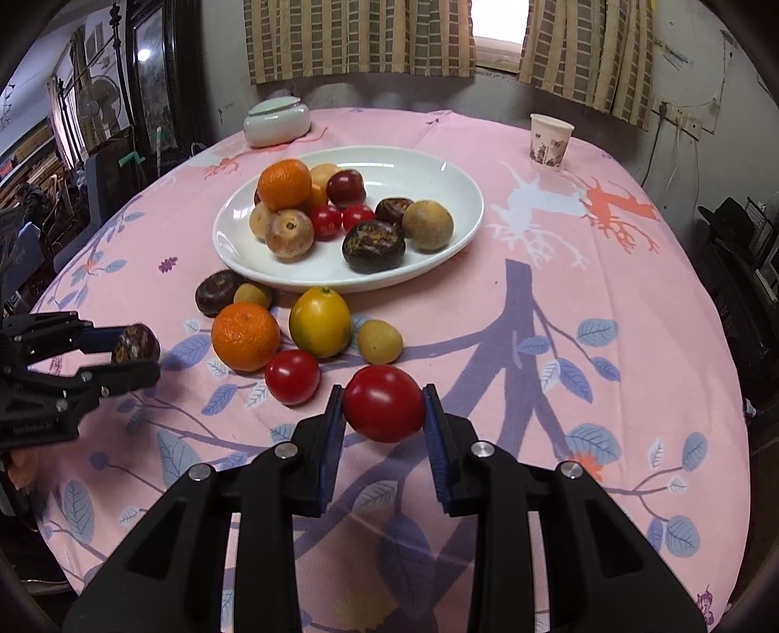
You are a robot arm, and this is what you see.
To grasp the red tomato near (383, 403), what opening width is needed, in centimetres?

3.1

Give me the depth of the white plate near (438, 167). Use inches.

11.9

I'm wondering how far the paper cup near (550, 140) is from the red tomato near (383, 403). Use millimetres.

455

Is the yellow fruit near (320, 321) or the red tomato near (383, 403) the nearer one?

red tomato

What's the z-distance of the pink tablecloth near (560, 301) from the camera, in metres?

0.209

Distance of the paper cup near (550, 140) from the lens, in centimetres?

34.2

